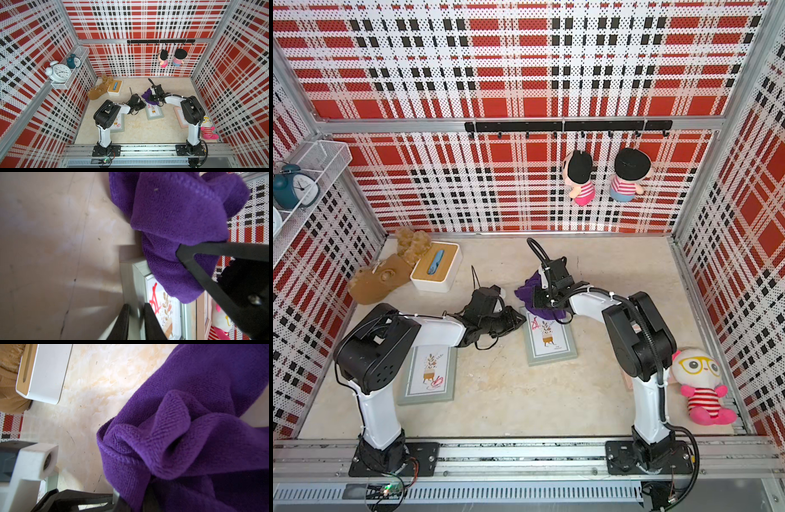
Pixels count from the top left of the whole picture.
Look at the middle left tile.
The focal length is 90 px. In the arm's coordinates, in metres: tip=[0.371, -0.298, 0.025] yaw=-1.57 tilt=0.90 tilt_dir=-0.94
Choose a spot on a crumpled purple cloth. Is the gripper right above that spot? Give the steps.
Crumpled purple cloth: at (174, 215)
Going straight down, the gripper lands at: (135, 308)
Offset right in the picture ~ -0.004 m
Offset up in the picture ~ 0.075 m
Picture right, in the arm's axes = (cos(yaw), sin(yaw)) = (cos(-1.57), sin(-1.57)) = (0.001, -1.000)
Picture up, in the arm's axes = (-sin(yaw), cos(yaw)) = (1.000, 0.001)
Move = offset right * picture right + offset up * picture up = -0.004 * (0.001, -1.000) + 0.075 * (1.000, 0.001) = (0.075, 0.004) m
Goal = tip + move = (0.371, -0.298) + (0.075, 0.004) = (0.446, -0.294) m
Distance to move = sqrt(0.075**2 + 0.004**2) = 0.075 m
Lined up (within 0.02 m)? 0.075 >= 0.02, so no
